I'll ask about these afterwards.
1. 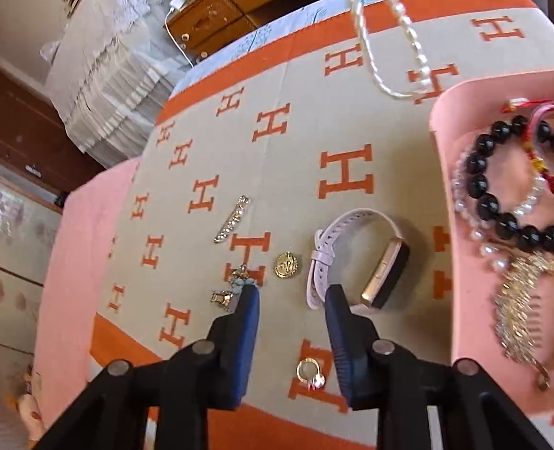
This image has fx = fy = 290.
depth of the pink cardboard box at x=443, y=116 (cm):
13.7
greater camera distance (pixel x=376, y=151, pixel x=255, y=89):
pixel x=255, y=89
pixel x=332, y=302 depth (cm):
10.2
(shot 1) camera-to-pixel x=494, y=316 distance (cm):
11.5
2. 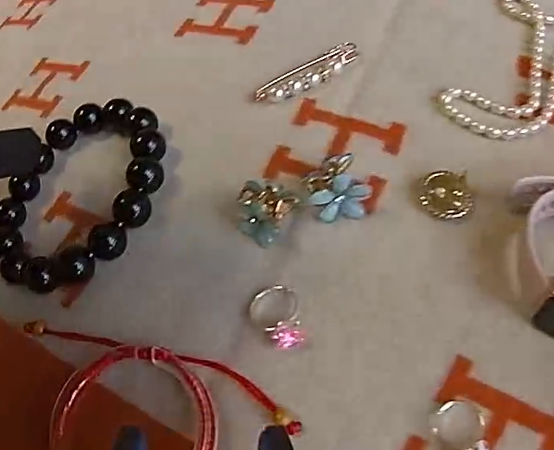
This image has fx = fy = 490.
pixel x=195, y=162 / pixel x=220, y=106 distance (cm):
3.3
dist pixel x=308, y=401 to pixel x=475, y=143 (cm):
11.9
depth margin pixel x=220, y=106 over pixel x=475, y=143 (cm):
3.1
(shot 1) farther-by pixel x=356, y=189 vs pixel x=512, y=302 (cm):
9.6
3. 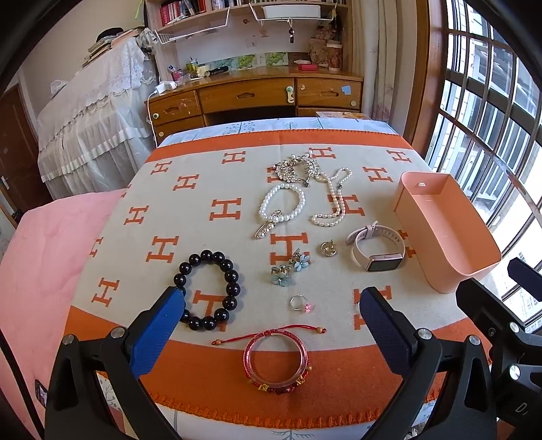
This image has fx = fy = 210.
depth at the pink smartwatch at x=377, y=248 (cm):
23.3
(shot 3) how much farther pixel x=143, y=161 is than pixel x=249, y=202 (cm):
78.6
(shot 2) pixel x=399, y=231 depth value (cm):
16.7
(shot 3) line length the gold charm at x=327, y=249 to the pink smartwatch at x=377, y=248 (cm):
6.5
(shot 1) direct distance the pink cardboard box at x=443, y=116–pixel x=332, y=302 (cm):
12.4
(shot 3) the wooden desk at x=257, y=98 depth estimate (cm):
89.7
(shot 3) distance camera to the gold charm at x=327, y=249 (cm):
23.8
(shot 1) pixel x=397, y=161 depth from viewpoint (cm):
19.1
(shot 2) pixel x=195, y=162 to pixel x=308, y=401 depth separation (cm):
5.5
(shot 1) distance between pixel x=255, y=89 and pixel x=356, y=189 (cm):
22.6
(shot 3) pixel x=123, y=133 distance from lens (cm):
91.0
